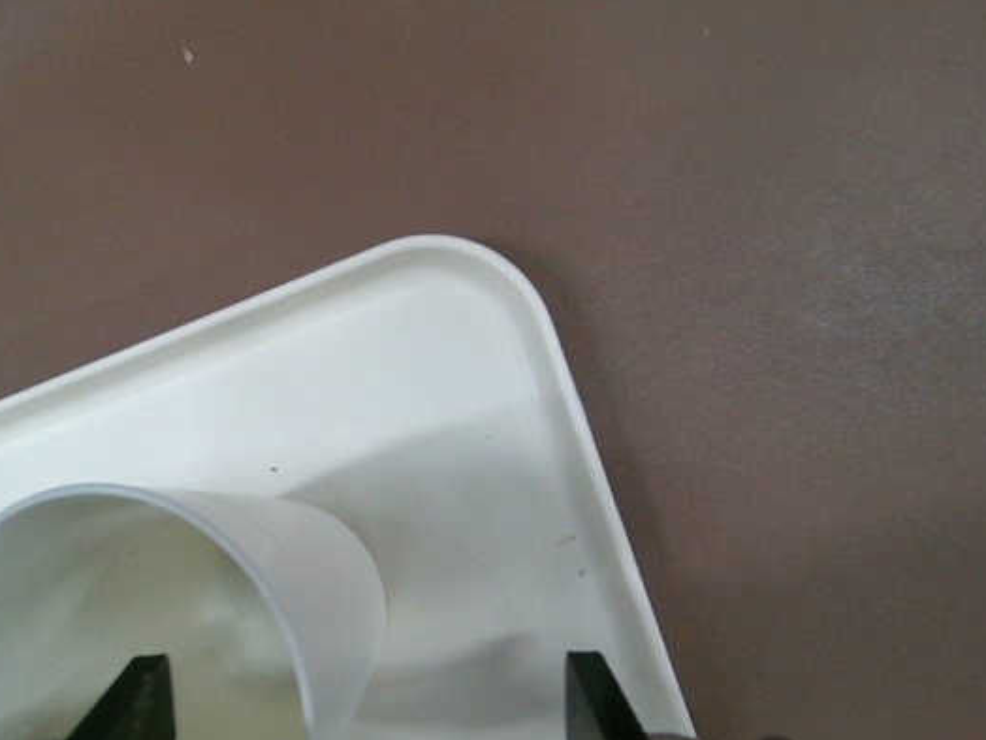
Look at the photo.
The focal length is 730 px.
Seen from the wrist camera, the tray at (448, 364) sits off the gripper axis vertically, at 7cm up.
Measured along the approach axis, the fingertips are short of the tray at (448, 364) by 4cm.
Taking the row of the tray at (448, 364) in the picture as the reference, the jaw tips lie below it.
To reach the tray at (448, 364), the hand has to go right.
